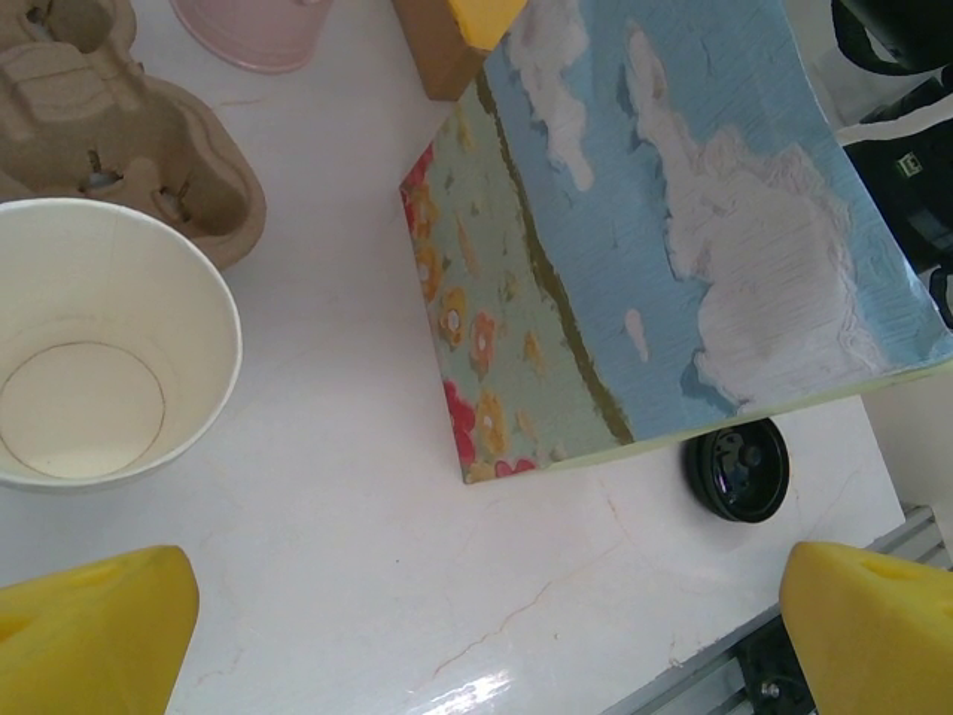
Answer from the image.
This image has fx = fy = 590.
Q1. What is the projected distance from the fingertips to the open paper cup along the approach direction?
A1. About 6.4 in

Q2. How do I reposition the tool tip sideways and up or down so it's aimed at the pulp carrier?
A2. Left 7.0 in, up 1.8 in

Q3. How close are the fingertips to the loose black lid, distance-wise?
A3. About 17.6 in

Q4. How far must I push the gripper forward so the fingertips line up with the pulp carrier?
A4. About 9.1 in

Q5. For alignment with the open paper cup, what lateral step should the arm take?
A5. Left 6.7 in

